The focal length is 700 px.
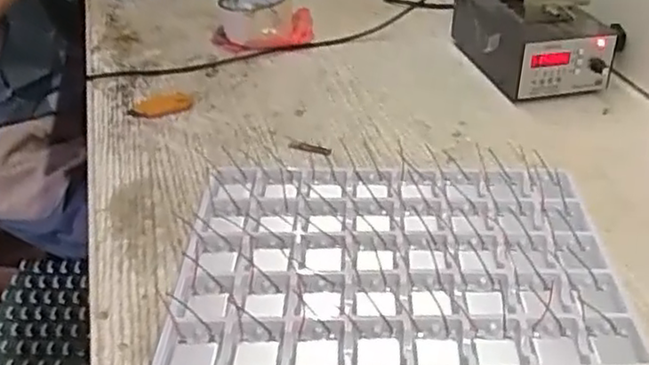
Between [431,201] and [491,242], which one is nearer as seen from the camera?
[491,242]

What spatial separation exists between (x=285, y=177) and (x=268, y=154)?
0.05 meters

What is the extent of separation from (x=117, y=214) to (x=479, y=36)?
437 millimetres

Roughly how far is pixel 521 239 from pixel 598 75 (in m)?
0.28

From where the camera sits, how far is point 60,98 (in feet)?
3.54

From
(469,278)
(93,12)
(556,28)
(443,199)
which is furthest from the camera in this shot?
(93,12)

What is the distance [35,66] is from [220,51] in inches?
13.08

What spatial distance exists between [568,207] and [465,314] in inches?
6.32

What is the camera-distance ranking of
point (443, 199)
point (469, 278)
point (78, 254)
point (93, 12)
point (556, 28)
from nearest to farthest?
point (469, 278)
point (443, 199)
point (556, 28)
point (93, 12)
point (78, 254)

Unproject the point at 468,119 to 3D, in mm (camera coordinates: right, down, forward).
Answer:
(146, -64, 699)

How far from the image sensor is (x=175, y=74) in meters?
0.78

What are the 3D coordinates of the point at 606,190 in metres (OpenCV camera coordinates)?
(0.251, 0.007, 0.600)

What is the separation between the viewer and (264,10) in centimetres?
82.2

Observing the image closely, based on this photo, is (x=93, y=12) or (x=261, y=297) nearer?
(x=261, y=297)

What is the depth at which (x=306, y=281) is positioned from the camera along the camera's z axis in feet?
1.62

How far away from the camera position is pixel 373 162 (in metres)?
0.62

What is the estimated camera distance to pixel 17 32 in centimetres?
95.0

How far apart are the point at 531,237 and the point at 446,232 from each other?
6.6cm

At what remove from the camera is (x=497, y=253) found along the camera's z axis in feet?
1.67

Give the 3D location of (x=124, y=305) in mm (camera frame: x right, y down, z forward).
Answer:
(-136, 84, 491)

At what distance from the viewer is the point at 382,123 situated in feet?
2.27

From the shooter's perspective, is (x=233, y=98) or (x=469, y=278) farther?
(x=233, y=98)

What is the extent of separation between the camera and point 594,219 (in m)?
0.56
